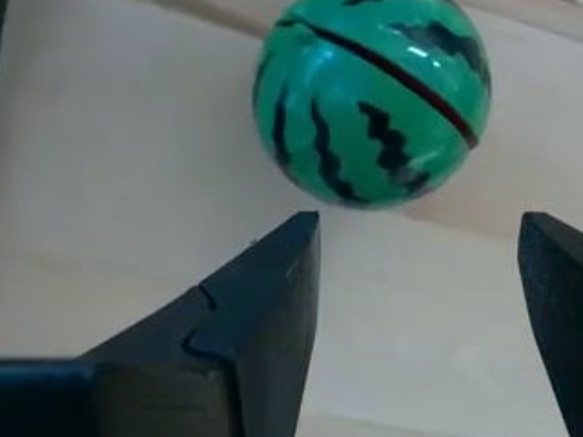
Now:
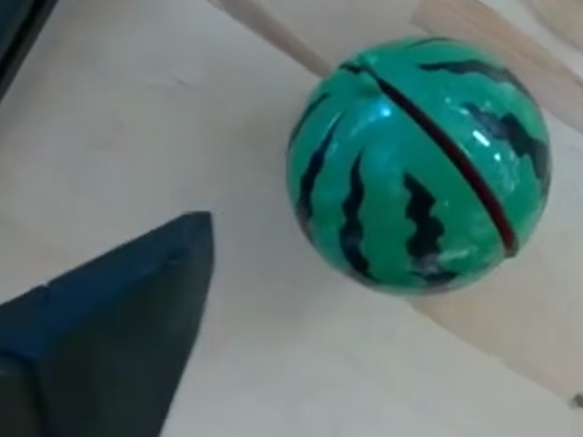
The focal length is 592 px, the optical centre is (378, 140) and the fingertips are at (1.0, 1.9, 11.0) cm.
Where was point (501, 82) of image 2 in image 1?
out of view
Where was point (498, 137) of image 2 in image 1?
[431, 46]
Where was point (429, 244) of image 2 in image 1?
[397, 156]
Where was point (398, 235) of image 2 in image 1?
[369, 156]
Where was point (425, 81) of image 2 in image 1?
[352, 15]
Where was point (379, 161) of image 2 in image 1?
[333, 97]
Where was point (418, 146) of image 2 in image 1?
[363, 75]
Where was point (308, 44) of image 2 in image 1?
[244, 12]
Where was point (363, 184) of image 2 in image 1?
[326, 122]
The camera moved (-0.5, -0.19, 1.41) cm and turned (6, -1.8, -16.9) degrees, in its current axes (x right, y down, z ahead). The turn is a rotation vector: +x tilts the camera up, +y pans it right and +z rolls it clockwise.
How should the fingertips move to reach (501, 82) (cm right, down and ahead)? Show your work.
Same point in image 1: out of view, so can't triangulate
Depth ≈ 12.9 cm
Right of the camera = (x - centre x) × depth / focal length = (501 - 378) × 12.9 / 592 = 2.7 cm
Down from the camera = (y - centre y) × depth / focal length = (82 - 140) × 12.9 / 592 = -1.3 cm
Offset = (right, down, depth) - fingertips = (2.7, -1.3, 12.9) - (1.0, 1.9, 11.0) = (1.7, -3.2, 1.9) cm
Between the fingers? no
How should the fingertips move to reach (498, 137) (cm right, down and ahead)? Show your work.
Same point in image 1: (431, 46)
Lens distortion: small
Without the rotation = (431, 46) rotated by (-6, 1.8, 16.9) degrees = (465, 130)
Disparity in x = 465 - 498 = -33 px
Pixels from centre = 465 - 378 = 87 px
Depth = (focal length × move right - pixels from centre × move ahead) / disparity = (592 × (-0.5) - 87 × 1.41) / (-33) = (-296 - 122.67) / (-33) = -418.67 / (-33) = 12.7 cm
Right of the camera = (x - centre x) × depth / focal length = (498 - 378) × 12.7 / 592 = 2.6 cm
Down from the camera = (y - centre y) × depth / focal length = (137 - 140) × 12.7 / 592 = -0.1 cm
Offset = (right, down, depth) - fingertips = (2.6, -0.1, 12.7) - (1.0, 1.9, 11.0) = (1.6, -2.0, 1.7) cm
Between the fingers? no
